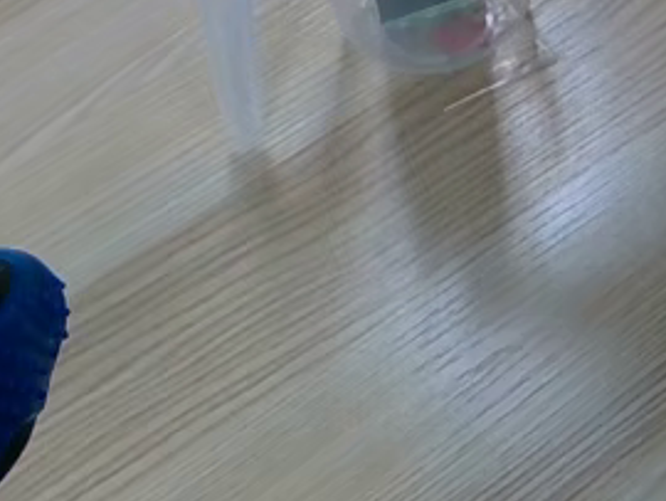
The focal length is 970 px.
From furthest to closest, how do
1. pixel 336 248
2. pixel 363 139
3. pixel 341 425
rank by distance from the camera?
pixel 363 139
pixel 336 248
pixel 341 425

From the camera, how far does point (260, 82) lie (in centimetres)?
39.2

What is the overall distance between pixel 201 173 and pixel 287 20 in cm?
8.1

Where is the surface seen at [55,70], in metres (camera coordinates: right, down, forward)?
(-0.121, -0.079, 0.422)

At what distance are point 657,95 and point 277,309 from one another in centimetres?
15.6

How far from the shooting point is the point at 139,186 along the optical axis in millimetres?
377

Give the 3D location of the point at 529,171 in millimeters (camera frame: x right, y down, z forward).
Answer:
(69, -28, 342)

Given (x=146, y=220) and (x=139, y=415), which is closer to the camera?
(x=139, y=415)

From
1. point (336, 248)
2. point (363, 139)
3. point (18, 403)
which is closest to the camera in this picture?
point (18, 403)

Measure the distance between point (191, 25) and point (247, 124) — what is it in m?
0.077

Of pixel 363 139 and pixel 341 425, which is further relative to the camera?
pixel 363 139

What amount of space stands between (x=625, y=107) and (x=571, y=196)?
4.3cm

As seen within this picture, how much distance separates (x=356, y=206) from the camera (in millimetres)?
350

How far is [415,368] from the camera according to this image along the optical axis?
1.023ft

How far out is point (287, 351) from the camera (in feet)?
1.068

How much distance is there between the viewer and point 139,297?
13.76 inches

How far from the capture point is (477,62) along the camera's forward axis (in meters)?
0.372

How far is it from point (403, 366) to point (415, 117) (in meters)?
0.103

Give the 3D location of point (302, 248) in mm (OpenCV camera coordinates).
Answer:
(-11, -1, 345)

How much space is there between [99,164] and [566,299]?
191 mm

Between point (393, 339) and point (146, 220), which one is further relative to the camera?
point (146, 220)

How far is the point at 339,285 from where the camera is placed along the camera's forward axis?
0.335 metres

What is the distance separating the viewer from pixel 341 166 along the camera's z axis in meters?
0.361
